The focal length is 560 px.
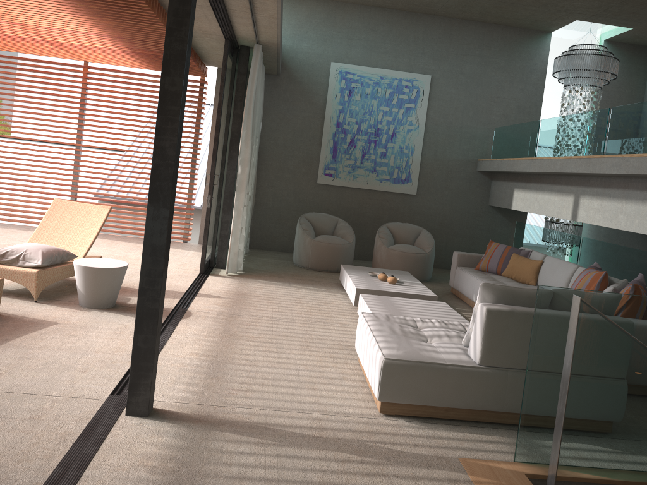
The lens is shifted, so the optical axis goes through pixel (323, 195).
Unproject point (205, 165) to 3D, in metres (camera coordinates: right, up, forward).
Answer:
(-2.97, 0.76, 13.98)

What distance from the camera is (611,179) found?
6238mm

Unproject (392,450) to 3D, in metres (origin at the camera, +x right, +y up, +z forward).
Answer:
(0.37, -1.37, 3.00)

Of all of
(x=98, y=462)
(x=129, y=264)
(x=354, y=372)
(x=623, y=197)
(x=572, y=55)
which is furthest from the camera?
(x=572, y=55)

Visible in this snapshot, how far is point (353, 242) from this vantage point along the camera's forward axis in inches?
329

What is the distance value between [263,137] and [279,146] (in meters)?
0.30

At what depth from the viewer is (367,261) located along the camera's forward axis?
9545 millimetres

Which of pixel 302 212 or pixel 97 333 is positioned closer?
pixel 97 333

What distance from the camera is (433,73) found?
31.3 feet

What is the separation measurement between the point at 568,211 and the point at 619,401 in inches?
172

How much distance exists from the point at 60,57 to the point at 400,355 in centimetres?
784

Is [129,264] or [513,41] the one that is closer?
[129,264]

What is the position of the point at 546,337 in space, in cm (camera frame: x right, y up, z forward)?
(120, -77, 302)

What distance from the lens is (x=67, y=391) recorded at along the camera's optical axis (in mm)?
3299

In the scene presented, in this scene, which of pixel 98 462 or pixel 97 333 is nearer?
pixel 98 462

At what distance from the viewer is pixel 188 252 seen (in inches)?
333

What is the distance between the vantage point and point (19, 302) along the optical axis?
195 inches

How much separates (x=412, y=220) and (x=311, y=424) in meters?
6.71

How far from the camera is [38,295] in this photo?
500 centimetres

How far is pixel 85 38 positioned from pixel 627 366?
22.4 ft

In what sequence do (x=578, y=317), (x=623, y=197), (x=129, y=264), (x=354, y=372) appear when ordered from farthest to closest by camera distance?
(x=129, y=264)
(x=623, y=197)
(x=354, y=372)
(x=578, y=317)

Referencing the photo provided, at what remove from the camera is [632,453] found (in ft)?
10.1

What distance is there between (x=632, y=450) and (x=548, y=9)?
23.3 feet
